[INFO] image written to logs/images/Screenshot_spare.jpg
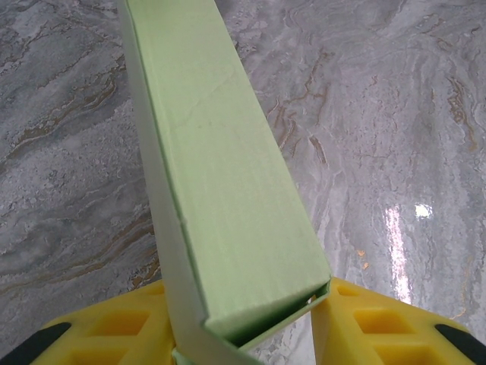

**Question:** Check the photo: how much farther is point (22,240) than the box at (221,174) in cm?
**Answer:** 10.3 cm.

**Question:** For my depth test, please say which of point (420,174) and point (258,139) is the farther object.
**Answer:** Point (420,174).

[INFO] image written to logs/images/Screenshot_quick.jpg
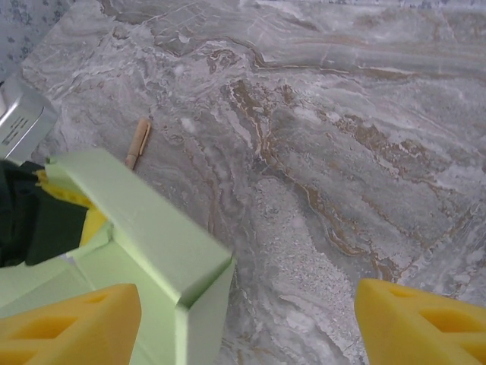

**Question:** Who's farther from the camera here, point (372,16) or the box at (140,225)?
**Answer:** Point (372,16).

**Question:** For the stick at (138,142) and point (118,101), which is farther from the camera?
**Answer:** Point (118,101).

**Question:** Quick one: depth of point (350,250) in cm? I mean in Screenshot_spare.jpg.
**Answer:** 17.9 cm.

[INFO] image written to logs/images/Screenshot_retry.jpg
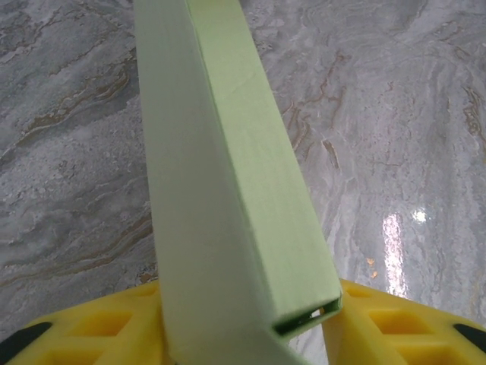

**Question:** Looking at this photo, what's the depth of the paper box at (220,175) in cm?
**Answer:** 7.1 cm.

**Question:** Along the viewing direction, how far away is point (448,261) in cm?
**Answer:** 17.9 cm.

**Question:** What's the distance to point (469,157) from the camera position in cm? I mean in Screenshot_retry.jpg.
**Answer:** 21.6 cm.

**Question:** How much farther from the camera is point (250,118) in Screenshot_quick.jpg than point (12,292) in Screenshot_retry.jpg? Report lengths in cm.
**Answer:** 21.8 cm.

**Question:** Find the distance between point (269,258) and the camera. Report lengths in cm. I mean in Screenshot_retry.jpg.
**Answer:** 6.2 cm.

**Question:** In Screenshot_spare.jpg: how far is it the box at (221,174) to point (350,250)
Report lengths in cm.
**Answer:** 13.1 cm.

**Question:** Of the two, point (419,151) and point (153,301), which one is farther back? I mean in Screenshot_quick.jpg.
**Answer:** Point (419,151).

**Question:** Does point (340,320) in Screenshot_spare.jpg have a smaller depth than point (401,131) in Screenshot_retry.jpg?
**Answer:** Yes.

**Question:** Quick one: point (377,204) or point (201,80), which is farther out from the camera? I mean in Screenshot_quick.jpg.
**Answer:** Point (201,80).

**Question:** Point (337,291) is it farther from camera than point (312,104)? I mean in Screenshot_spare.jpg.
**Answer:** No.

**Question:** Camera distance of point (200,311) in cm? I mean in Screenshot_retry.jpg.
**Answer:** 6.3 cm.

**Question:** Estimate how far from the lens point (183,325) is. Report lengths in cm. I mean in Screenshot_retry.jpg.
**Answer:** 6.5 cm.

